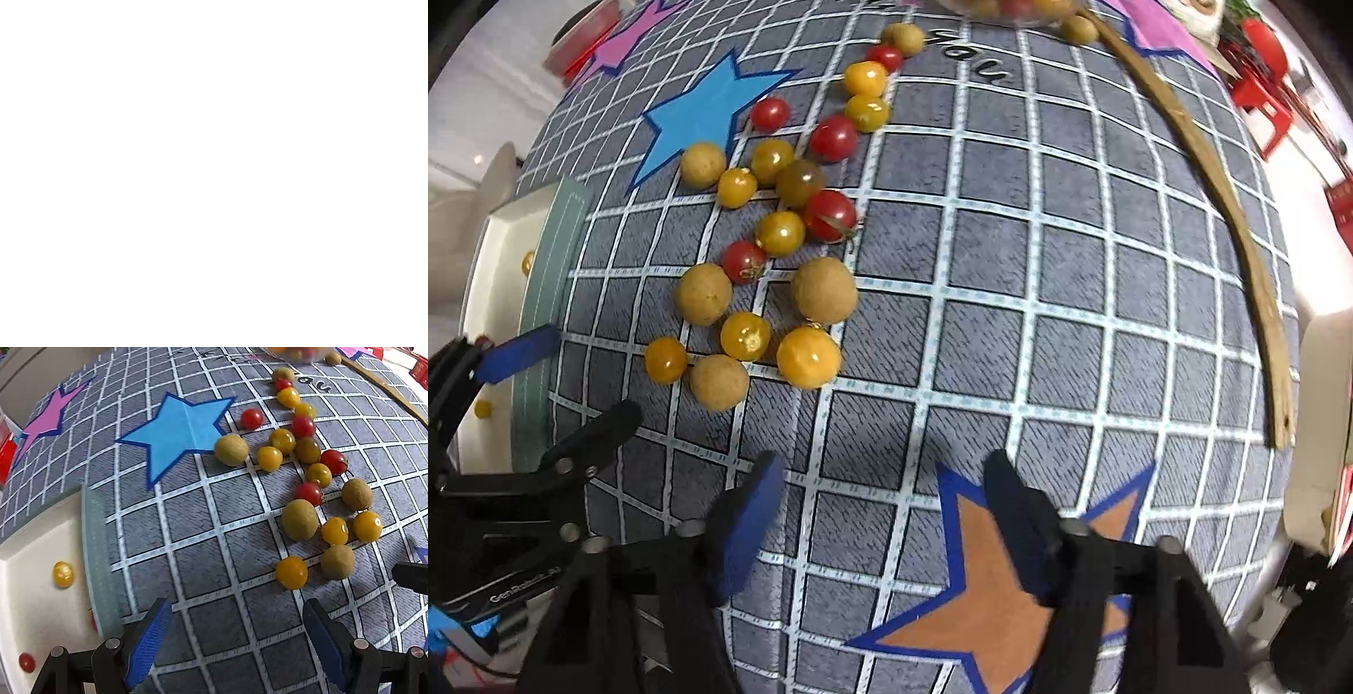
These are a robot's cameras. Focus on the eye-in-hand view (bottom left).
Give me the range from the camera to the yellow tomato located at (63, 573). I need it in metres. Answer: roughly 0.135 metres
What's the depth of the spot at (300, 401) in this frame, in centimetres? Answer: roughly 18.7 centimetres
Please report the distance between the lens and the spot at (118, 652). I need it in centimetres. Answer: roughly 6.3 centimetres
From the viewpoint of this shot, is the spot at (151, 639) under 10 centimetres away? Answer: yes
